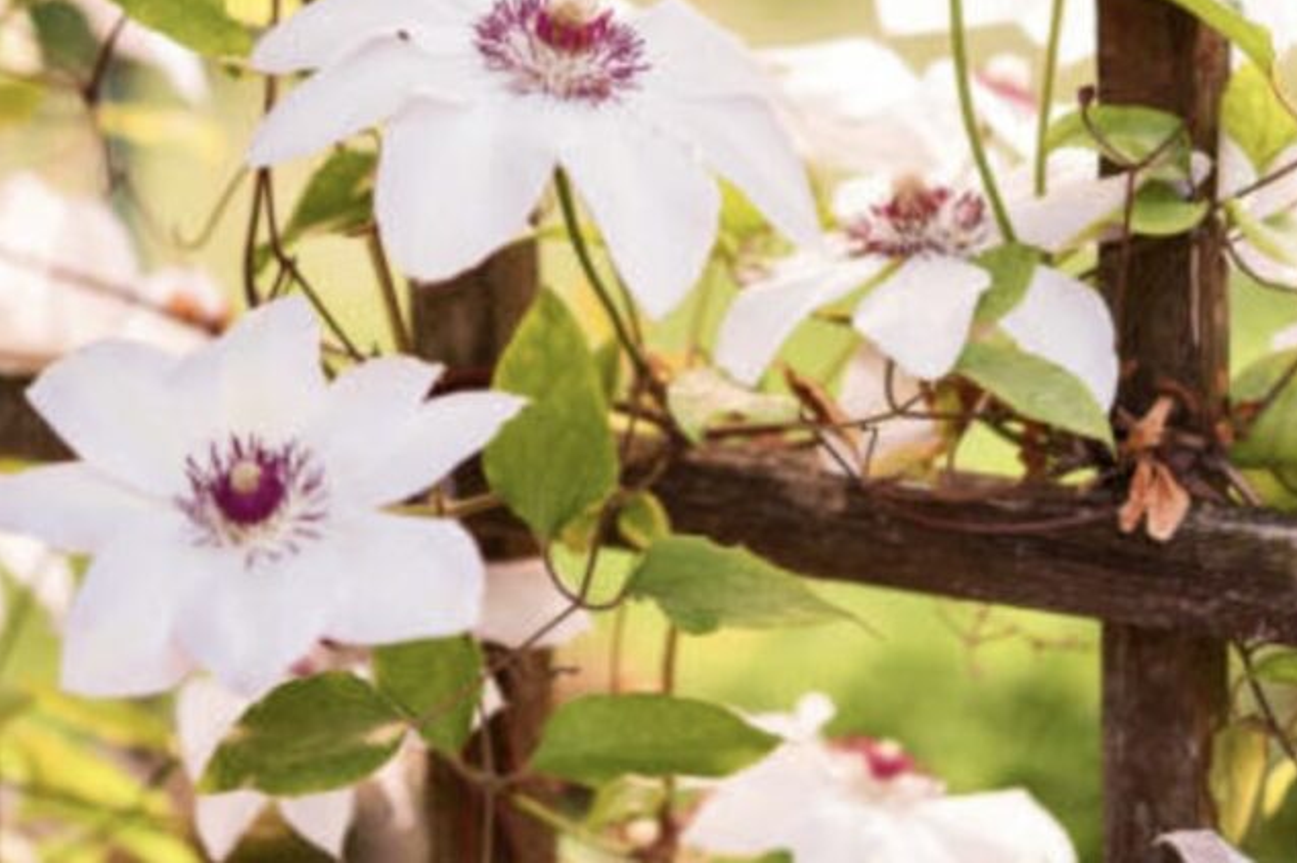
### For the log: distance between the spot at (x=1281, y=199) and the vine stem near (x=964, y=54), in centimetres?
~9.8 cm

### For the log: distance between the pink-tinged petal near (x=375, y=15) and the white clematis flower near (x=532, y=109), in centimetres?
~4.8 cm

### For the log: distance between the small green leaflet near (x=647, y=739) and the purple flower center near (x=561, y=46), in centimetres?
~18.2 cm

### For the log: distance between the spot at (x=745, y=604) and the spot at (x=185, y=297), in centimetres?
~41.4 cm

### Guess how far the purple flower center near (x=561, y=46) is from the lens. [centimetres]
~115.0 cm

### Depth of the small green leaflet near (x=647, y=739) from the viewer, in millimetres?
~1209 mm

